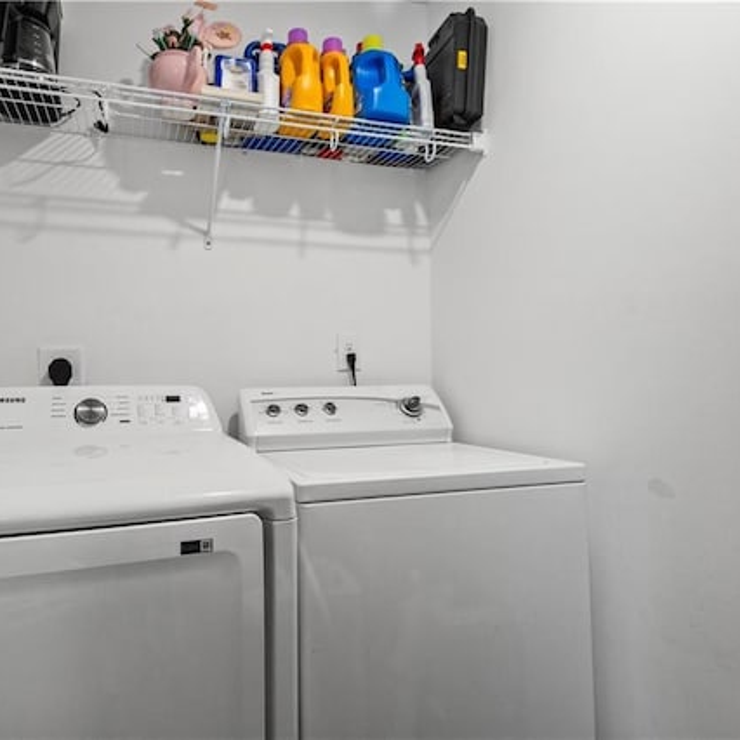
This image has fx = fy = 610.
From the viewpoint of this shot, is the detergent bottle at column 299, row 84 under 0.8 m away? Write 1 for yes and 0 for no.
0
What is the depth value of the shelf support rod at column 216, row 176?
1.42 m
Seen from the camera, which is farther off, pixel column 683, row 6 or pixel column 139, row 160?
pixel column 139, row 160
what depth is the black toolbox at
1.43 m
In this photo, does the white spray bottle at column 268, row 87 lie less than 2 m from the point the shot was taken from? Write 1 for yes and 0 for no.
1
